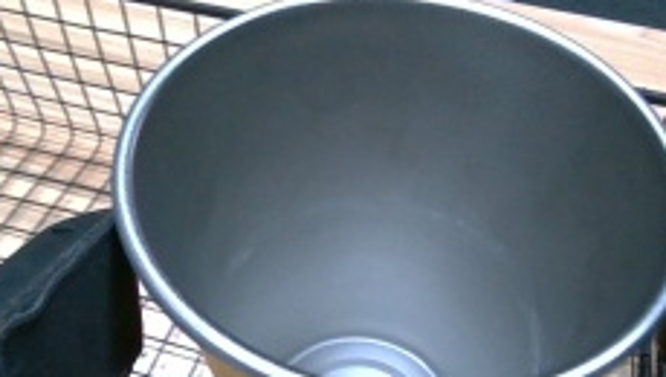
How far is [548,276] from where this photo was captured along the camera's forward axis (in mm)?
107

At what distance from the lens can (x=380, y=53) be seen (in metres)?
0.106

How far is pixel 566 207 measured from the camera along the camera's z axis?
10.2cm

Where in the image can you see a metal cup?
(386, 204)

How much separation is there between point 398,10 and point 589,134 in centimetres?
3.6

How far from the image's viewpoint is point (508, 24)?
9.9cm

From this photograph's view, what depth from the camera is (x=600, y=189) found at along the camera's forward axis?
95 millimetres

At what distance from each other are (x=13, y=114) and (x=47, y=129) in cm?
1.9

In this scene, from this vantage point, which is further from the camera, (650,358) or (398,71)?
(650,358)

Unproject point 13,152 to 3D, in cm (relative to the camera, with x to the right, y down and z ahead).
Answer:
(-12.9, -1.4, 25.8)

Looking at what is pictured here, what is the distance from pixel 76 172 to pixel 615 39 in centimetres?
26.3

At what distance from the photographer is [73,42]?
308mm

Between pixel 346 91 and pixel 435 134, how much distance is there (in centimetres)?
1.9

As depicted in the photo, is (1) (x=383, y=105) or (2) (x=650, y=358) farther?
(2) (x=650, y=358)

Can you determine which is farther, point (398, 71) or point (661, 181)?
point (398, 71)

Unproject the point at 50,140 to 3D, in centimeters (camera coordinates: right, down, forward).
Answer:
(-11.6, -1.9, 26.3)

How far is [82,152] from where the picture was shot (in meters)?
0.258

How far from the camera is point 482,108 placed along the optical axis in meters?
0.107
